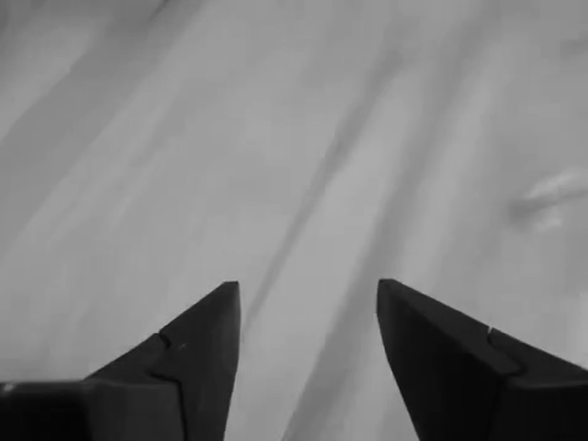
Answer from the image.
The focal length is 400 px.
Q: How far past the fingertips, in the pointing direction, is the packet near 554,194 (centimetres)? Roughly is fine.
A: 17 centimetres
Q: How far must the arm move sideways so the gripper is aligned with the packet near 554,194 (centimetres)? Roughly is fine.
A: 19 centimetres to the right
